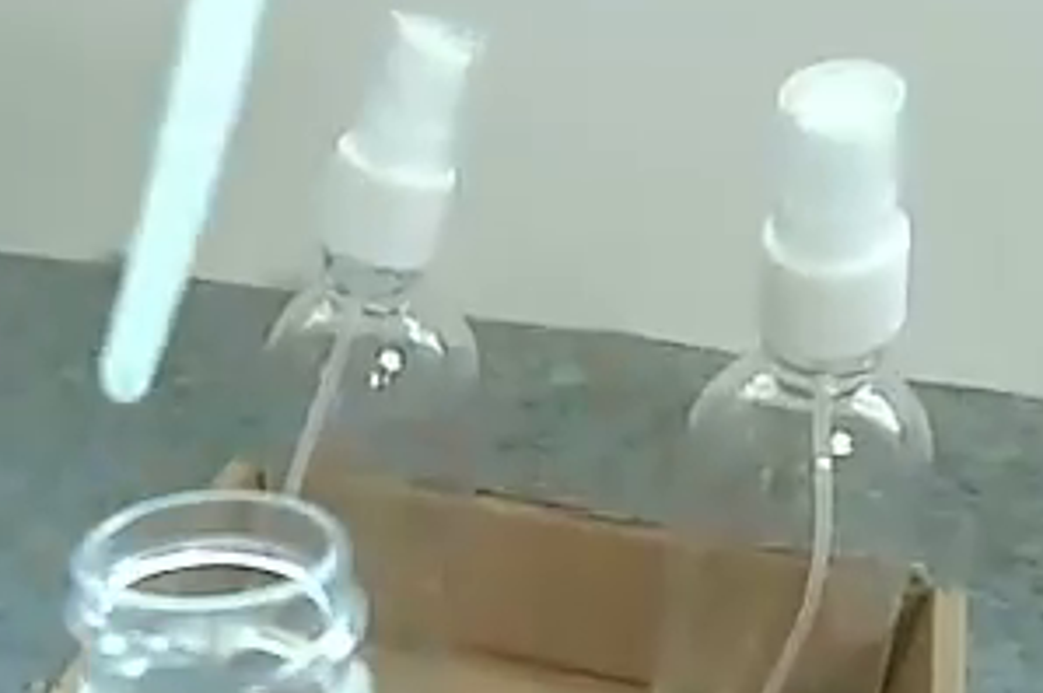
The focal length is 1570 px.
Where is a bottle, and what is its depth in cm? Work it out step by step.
Pixel: (806, 449)
Edges: (684, 436), (928, 462)
Span in pixels = √((928 - 684)² + (462 - 436)²) = 245 px
Actual span ≈ 4.0 cm
Depth = focal length × actual span / span in pixels = 1570 × 4.0 / 245 = 25.6 cm
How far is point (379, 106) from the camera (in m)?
0.268
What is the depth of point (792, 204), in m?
0.237
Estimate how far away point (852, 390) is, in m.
0.253
